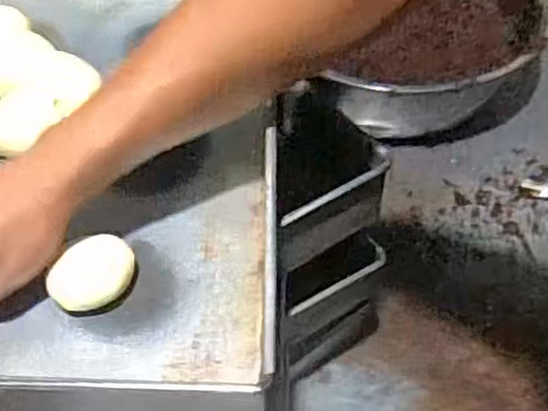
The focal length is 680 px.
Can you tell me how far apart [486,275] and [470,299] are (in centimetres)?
3.9

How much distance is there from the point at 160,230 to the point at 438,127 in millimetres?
544

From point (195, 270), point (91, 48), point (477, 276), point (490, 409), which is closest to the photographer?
point (195, 270)

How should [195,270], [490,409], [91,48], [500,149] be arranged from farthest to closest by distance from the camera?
1. [500,149]
2. [490,409]
3. [91,48]
4. [195,270]

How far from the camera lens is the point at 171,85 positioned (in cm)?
37.3

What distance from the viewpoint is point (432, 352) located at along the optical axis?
72.5 centimetres

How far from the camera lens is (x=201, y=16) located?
14.77 inches

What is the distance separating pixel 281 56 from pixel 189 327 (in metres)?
0.16

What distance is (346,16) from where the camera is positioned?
0.38 metres

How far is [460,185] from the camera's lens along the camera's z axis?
882 millimetres

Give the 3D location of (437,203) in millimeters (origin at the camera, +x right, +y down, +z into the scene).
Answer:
(191, -1, 860)

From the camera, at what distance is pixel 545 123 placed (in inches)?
36.73

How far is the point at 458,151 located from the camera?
0.92 m

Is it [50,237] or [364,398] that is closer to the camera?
[50,237]

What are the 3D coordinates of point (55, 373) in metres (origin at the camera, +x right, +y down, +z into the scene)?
(-0.131, 0.101, 0.388)

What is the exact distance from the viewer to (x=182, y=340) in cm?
39.3

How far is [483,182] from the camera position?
2.906 ft

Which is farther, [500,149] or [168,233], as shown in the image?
[500,149]

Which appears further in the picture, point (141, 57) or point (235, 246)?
point (235, 246)

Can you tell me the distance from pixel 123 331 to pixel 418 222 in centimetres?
51.2

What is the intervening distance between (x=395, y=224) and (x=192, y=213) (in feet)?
1.41

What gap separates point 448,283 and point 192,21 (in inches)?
19.78

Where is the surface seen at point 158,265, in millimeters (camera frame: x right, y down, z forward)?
(-74, 38, 431)
